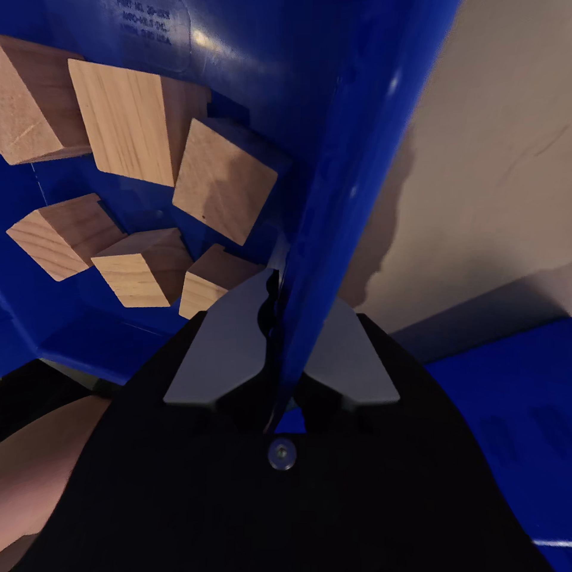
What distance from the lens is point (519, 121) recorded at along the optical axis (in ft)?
0.339

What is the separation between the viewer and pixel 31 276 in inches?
7.22

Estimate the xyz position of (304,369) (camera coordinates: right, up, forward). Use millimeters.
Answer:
(6, -25, 73)

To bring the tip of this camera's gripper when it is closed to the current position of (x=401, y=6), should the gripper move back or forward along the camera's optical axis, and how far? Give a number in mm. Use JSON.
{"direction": "back", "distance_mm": 109}

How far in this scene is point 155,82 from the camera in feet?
0.288

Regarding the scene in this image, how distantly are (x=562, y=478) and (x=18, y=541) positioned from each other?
0.520 metres

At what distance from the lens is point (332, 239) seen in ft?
0.161

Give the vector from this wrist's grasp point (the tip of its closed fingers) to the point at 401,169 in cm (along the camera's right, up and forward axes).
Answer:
(6.0, 5.3, -2.4)

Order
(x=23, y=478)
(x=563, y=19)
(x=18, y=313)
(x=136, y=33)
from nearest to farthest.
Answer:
(x=563, y=19), (x=136, y=33), (x=18, y=313), (x=23, y=478)

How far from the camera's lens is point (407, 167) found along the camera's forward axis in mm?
121

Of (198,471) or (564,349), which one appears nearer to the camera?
(198,471)

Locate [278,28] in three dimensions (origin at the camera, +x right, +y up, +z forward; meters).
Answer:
(-0.003, 0.106, 0.099)

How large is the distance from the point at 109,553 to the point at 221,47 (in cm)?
16.3

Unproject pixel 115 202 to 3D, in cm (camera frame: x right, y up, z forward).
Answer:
(-11.4, 5.6, 16.0)

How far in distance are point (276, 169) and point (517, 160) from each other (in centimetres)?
11.2

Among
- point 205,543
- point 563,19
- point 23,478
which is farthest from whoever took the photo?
point 23,478

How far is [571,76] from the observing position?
0.306 ft

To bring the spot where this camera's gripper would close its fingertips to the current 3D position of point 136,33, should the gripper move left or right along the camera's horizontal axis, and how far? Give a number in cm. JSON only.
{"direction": "left", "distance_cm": 6.7}

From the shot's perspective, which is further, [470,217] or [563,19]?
[470,217]

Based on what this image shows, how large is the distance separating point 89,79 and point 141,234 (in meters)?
0.087

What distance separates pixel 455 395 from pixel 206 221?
184 mm

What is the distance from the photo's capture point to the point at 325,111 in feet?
0.361

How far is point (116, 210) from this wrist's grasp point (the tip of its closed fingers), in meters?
0.124

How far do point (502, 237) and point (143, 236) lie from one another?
0.694 ft

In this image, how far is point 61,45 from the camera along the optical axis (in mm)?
117

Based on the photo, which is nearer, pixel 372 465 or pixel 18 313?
pixel 372 465

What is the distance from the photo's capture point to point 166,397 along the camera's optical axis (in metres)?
0.065
